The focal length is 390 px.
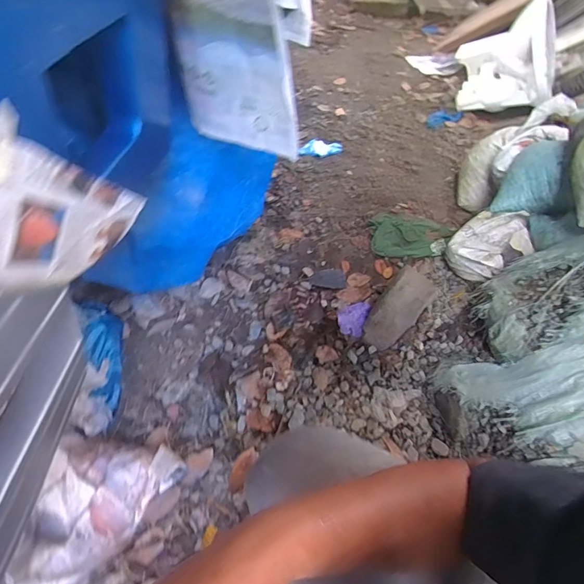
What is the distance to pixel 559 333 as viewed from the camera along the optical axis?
82.5 centimetres

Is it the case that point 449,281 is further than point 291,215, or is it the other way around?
point 291,215

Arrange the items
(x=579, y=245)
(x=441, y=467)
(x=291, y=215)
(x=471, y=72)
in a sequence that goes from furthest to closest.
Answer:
1. (x=471, y=72)
2. (x=291, y=215)
3. (x=579, y=245)
4. (x=441, y=467)

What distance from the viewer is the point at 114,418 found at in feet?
3.10

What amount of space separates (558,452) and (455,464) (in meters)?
0.59

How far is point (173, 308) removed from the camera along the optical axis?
1.14 m

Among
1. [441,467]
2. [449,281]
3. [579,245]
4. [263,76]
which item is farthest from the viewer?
[449,281]

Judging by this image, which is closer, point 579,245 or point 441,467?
point 441,467

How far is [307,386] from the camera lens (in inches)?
39.40

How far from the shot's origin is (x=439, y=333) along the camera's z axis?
3.471ft

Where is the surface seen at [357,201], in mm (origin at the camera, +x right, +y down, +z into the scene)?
(248, -340, 1482)

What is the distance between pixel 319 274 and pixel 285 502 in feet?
2.86

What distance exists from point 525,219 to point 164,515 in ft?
3.99

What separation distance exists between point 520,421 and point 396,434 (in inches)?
10.39

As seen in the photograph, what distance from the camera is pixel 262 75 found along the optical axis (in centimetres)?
52.7

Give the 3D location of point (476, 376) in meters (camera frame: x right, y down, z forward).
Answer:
(0.430, 0.197, 0.917)

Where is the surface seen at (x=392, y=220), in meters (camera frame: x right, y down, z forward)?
(0.359, -0.253, 1.404)

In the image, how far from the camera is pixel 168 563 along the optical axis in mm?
767

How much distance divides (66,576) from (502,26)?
115.69 inches

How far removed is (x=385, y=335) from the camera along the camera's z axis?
105.2 cm

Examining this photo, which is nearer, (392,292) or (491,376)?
(491,376)

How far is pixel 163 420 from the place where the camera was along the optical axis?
0.94 meters

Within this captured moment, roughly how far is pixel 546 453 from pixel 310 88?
6.417 feet
